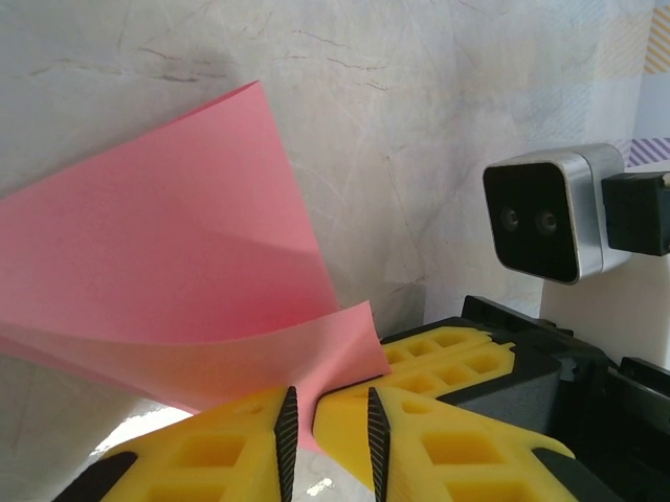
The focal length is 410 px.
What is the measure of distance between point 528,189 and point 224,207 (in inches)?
4.00

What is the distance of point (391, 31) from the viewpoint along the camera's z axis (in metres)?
0.141

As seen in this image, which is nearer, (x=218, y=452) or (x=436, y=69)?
(x=218, y=452)

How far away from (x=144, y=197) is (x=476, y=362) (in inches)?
4.20

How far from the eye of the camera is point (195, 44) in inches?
3.62

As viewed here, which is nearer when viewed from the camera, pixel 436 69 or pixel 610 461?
pixel 610 461

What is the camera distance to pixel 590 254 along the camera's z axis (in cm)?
12.6

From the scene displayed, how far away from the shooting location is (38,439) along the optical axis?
8.0cm

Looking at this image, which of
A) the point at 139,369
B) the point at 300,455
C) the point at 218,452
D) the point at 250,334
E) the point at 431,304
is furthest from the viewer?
the point at 431,304

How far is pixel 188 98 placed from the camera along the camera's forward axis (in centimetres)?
9.3

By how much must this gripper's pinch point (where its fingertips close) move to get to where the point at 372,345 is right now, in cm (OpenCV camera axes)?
(1.2, -0.7, 3.3)

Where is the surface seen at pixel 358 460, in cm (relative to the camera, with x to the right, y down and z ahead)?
(0.8, 5.9, 11.6)

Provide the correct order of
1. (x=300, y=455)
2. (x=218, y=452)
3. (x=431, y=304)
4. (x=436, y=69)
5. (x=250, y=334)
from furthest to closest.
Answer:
(x=431, y=304) → (x=436, y=69) → (x=300, y=455) → (x=250, y=334) → (x=218, y=452)

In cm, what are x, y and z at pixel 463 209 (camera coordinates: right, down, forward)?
(6.5, -2.1, 19.9)

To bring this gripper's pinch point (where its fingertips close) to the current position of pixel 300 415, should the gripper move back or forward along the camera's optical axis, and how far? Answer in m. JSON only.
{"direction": "forward", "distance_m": 0.032}

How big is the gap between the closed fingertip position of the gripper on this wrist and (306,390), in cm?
3.0

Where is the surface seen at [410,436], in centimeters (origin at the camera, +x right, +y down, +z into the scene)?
(1.3, 3.0, 6.7)

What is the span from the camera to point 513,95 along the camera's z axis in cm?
22.6

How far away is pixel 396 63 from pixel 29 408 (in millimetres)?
144

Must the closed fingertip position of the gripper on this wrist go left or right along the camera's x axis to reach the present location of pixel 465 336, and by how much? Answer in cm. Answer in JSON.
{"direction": "right", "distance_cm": 4.7}

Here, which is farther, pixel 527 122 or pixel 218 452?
pixel 527 122

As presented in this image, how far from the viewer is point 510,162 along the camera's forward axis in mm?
146

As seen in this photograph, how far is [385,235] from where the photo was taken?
6.10 inches

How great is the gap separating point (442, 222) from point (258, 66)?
0.368 feet

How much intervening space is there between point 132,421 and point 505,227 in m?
0.138

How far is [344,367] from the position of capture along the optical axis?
0.405ft

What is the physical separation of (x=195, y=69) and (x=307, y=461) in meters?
0.125
